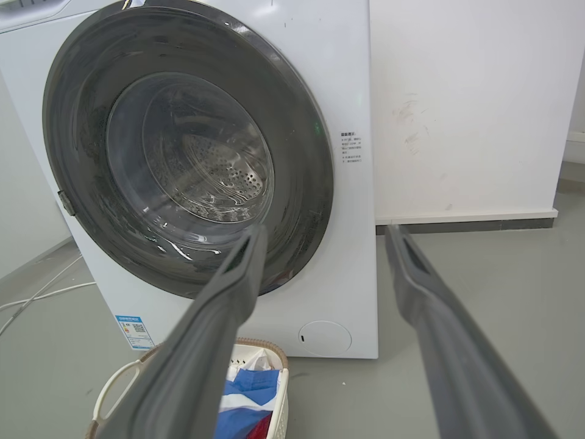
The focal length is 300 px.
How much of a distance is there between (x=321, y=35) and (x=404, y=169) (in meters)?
0.738

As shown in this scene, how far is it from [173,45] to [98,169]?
0.268 metres

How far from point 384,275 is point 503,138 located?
1.963 feet

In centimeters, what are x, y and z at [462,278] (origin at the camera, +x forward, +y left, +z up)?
(85.9, -51.2, -17.6)

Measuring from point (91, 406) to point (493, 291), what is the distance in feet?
3.403

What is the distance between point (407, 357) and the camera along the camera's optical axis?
66.4cm

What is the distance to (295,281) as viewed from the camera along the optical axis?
586 millimetres

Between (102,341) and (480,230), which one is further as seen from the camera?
(480,230)

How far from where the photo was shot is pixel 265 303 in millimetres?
626

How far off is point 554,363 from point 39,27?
111.9cm

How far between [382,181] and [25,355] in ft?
3.994

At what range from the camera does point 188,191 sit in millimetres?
593

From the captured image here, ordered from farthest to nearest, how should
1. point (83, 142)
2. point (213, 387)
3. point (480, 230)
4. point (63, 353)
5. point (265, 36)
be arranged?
point (480, 230) → point (63, 353) → point (83, 142) → point (265, 36) → point (213, 387)

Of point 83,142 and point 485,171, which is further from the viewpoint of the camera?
point 485,171

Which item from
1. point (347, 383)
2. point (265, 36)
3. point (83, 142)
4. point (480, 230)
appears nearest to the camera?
point (265, 36)

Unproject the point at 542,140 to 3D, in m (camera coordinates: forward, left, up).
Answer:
(0.889, -0.812, 0.258)

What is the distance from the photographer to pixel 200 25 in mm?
381

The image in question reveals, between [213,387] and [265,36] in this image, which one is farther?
[265,36]

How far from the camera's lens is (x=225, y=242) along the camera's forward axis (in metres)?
0.578

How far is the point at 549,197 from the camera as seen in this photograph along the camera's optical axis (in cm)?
96.0

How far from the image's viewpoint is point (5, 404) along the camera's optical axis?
0.745 metres

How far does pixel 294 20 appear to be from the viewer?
15.44 inches

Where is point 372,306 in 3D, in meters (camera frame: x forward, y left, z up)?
(0.580, -0.158, -0.170)
